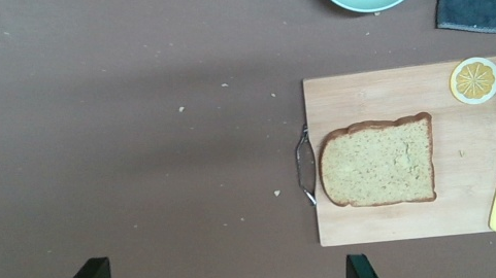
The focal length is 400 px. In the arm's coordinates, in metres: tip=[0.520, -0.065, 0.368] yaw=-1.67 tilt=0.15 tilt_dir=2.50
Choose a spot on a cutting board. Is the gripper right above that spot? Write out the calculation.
Cutting board: at (467, 131)
Spot straight below the gripper: (266, 95)
Error right in the image ≈ 0.252 m
Error up in the image ≈ -0.045 m
Image right, in the arm's axes = (cos(yaw), sin(yaw)) = (cos(-1.67), sin(-1.67)) = (-0.099, -0.995)
Image up, in the arm's axes = (-sin(yaw), cos(yaw)) = (0.995, -0.099)
Move = error right × image right + error up × image up = 0.252 × (-0.099, -0.995) + (-0.045) × (0.995, -0.099) = (-0.070, -0.246) m
Target = tip + move = (0.520, -0.065) + (-0.070, -0.246) = (0.450, -0.311) m
Length of the move = √((-0.070)² + (-0.246)²) = 0.256 m
Lined up (within 0.02 m)? 0.256 ≥ 0.02, so no
